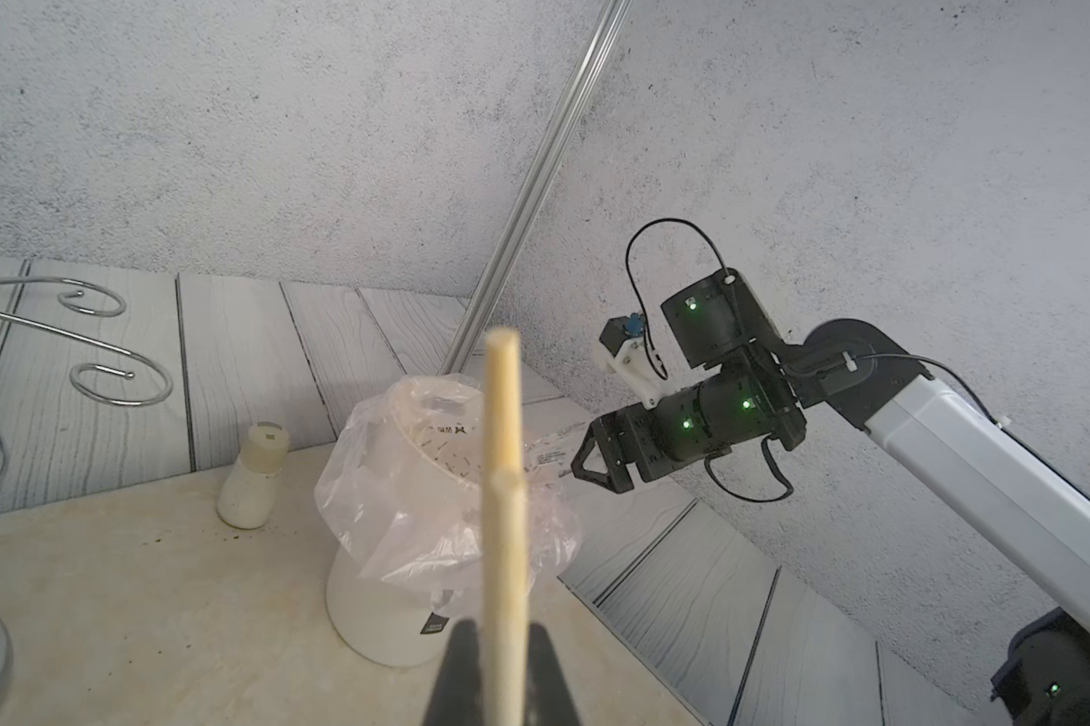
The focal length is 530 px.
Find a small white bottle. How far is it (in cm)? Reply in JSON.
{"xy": [254, 474], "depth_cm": 61.3}
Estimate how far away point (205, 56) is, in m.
0.479
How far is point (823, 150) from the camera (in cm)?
67.7
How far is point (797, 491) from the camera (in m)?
0.701
